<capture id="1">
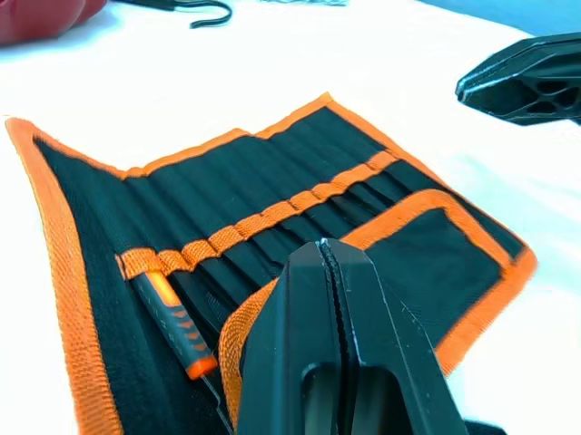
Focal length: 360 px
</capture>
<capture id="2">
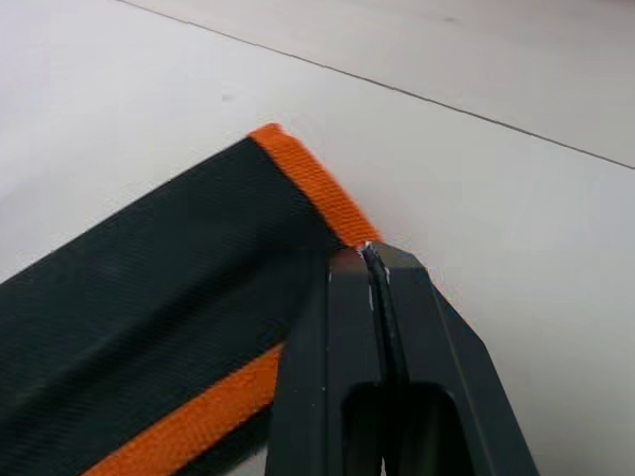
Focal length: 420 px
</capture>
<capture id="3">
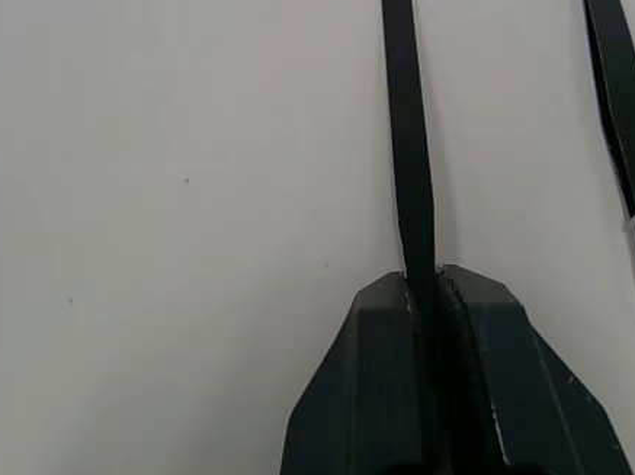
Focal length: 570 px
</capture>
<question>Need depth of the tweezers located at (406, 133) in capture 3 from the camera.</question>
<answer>4.6 inches</answer>
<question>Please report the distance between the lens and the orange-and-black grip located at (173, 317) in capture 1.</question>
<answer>4.4 inches</answer>
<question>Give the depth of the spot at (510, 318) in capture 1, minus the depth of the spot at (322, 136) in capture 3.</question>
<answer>1.3 inches</answer>
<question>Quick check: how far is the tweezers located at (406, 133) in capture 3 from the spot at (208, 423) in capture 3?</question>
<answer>2.6 inches</answer>
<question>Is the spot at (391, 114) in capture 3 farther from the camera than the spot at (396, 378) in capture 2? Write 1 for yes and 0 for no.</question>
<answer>1</answer>
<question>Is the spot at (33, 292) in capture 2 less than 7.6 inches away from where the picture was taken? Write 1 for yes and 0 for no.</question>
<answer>1</answer>
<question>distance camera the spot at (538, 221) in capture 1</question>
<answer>7.9 inches</answer>
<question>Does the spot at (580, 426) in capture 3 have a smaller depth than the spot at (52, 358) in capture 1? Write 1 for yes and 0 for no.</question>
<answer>1</answer>
